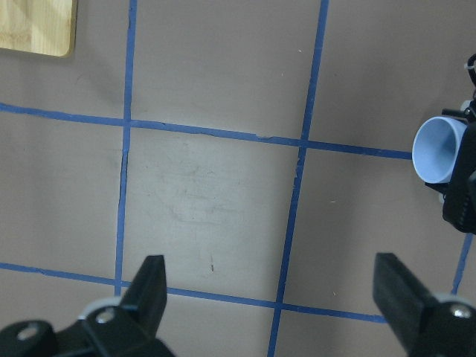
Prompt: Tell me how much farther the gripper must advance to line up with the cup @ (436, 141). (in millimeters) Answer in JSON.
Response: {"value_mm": 281}

